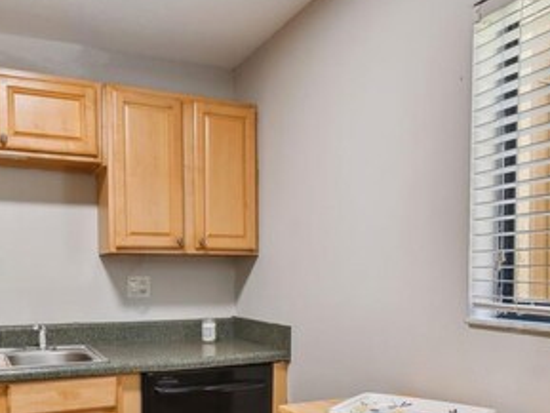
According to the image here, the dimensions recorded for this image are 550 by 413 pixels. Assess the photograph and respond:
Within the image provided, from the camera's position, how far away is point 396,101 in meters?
1.93

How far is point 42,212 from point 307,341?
146cm

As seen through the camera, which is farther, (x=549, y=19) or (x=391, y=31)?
(x=391, y=31)

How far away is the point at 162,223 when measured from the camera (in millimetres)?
2632

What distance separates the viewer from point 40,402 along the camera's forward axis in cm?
197

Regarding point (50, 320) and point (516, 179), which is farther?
point (50, 320)

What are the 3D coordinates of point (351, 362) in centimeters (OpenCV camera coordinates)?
(29, 61, 206)

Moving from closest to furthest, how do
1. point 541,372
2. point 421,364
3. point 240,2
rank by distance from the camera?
1. point 541,372
2. point 421,364
3. point 240,2

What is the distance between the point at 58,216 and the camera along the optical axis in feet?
8.79

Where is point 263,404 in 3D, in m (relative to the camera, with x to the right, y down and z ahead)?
(-0.06, 0.91, 2.38)

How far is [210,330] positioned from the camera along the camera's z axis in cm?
279

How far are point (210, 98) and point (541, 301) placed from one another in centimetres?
212

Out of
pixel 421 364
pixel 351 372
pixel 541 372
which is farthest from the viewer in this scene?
pixel 351 372

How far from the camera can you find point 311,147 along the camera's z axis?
2413 millimetres

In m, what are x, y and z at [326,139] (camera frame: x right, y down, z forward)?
(0.21, -0.27, 2.31)

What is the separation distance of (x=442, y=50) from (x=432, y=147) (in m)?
0.30

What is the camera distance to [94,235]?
2.76 meters

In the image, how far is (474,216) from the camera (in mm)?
1623

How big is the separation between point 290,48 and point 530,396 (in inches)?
72.1

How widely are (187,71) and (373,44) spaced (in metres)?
1.36

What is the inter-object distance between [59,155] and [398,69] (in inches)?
59.1

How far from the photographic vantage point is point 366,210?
2047mm

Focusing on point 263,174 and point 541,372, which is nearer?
point 541,372
